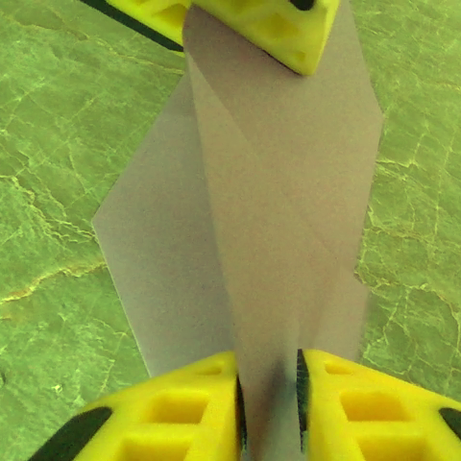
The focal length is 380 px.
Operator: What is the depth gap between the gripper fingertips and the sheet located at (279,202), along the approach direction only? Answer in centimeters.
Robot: It's 3.1 centimetres.
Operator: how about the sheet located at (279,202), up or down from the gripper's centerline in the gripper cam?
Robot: Up, as the camera sees it.
